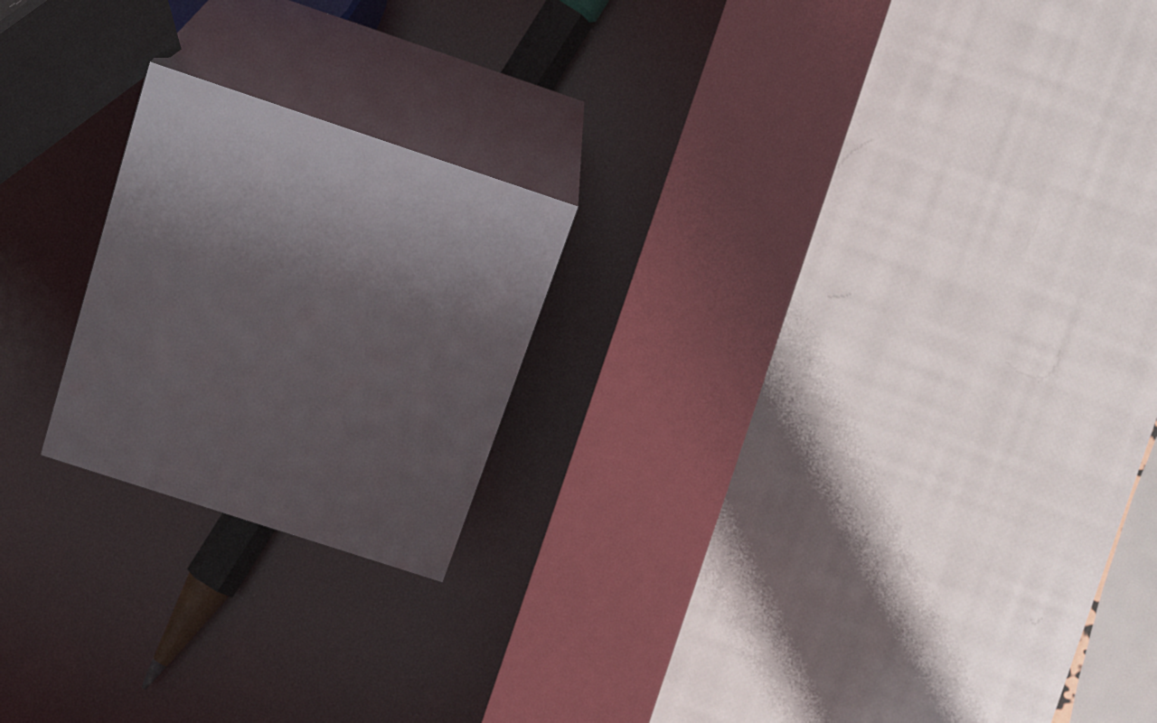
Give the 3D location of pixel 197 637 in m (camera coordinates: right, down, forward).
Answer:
(-0.057, 0.041, 0.315)

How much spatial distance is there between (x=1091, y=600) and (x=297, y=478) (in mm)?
127

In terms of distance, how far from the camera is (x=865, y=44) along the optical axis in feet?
0.495

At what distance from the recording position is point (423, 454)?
10.25 inches

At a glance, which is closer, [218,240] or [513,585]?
[218,240]

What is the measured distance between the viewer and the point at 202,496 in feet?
0.862

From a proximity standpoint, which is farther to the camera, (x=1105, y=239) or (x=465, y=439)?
(x=1105, y=239)

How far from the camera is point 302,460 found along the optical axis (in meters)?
0.261

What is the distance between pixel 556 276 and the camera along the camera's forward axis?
318 mm

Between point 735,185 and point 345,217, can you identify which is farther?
point 345,217

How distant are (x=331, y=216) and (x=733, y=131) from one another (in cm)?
10.7

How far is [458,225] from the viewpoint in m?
0.250

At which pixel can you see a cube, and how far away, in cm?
(318, 279), 25.3 cm

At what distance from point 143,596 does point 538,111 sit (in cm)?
9.6

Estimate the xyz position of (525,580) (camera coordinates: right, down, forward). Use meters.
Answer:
(-0.008, 0.033, 0.315)

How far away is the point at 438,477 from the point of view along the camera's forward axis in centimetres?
26.1

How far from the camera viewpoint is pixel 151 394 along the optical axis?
0.258 metres

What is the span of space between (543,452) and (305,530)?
0.197 ft
